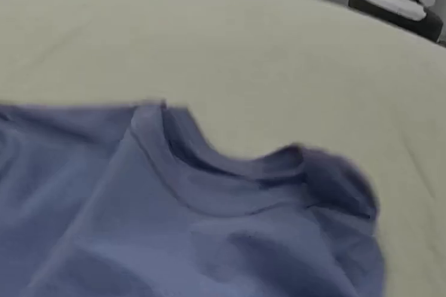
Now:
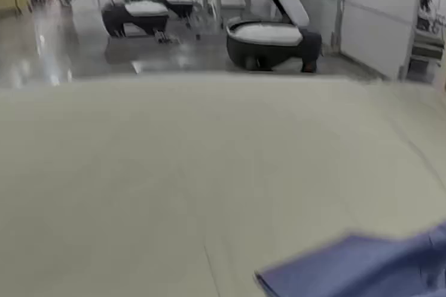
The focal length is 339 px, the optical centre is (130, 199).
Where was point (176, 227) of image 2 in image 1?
[385, 125]
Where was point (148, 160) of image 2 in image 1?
[341, 63]
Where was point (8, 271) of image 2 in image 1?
[232, 115]
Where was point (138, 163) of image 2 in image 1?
[332, 62]
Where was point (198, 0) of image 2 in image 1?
out of view
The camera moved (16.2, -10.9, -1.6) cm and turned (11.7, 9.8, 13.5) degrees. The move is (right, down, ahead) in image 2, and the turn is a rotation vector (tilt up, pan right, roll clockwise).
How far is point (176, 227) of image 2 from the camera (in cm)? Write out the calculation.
In image 1: (385, 125)
Lens distortion: too large to triangulate
Estimated depth ≈ 39.0 cm
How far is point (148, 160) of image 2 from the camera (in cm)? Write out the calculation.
In image 1: (341, 63)
Lens distortion: too large to triangulate
Estimated depth ≈ 51.1 cm
